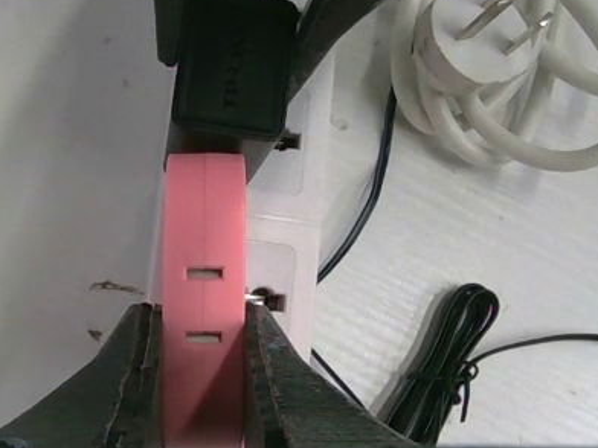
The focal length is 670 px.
Query: Estimate how far the point at (382,396) lies from the point at (159,357) in the physical scene. I need it in mm.
Result: about 127 millimetres
Query: Taking depth into account, what's the distance between the point at (104,200) and the point at (250,12), in mm?
Result: about 91 millimetres
Query: In this image, which is closer: the point at (101,372) or the point at (447,6)?
Result: the point at (101,372)
Query: I'm trying to figure out if the point at (159,357) or the point at (589,336) is closer to the camera. Which?
Result: the point at (159,357)
Query: Straight-line distance, the point at (589,336) to the point at (447,6), in mm?
Result: about 127 millimetres
Query: The point at (382,396) closer than 300 millimetres to the lens?
Result: yes
Query: Need depth of the point at (104,200) from the camera. I need it in mm.
Result: about 212 millimetres
Query: Depth to the point at (250,12), please. I need it in mm.
Result: about 150 millimetres
